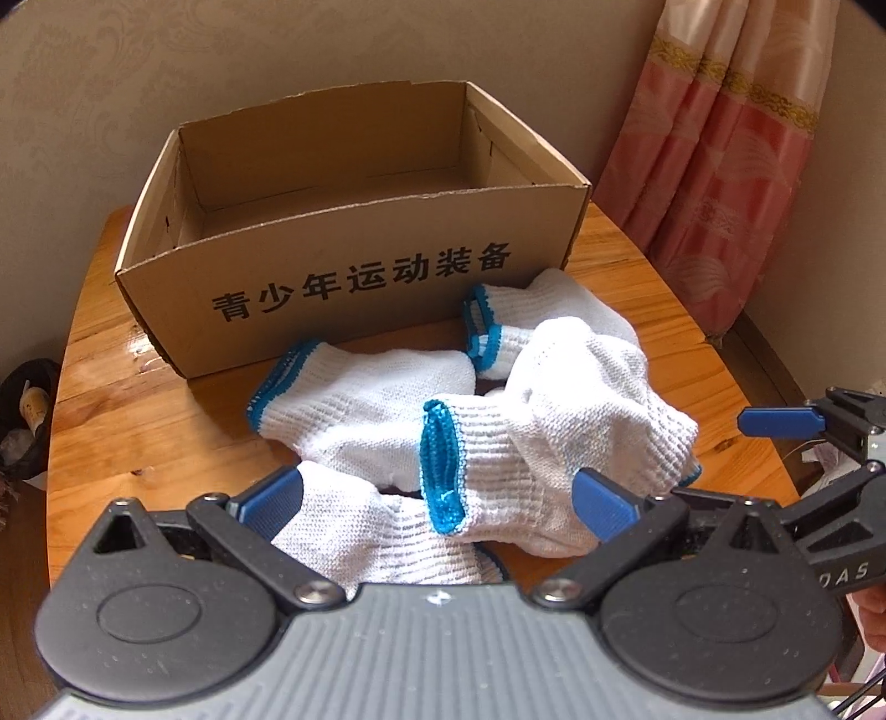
If you need the longer item, which of the cardboard box at pixel x=339, y=213 or the blue cuff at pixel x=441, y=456 should you not choose?
Answer:
the blue cuff
Does the blue cuff need a bigger clear spot on the shelf than the cardboard box at pixel x=339, y=213 before the robot sets it down?
Answer:
no
